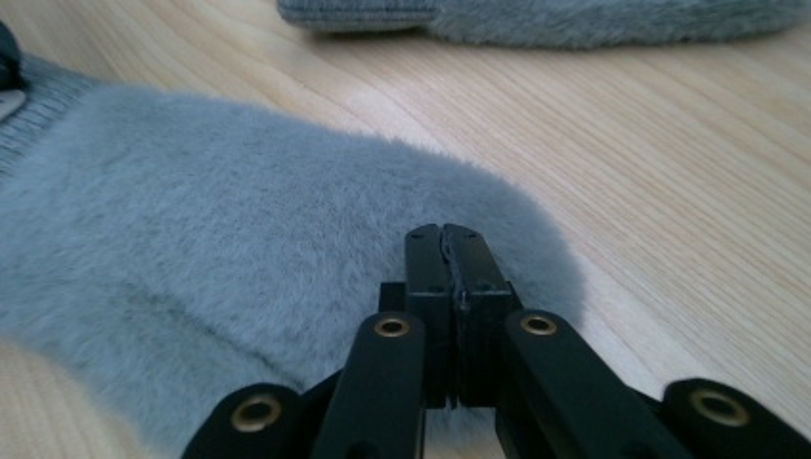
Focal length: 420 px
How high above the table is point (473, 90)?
0.0 cm.

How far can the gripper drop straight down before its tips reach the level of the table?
2.4 cm.

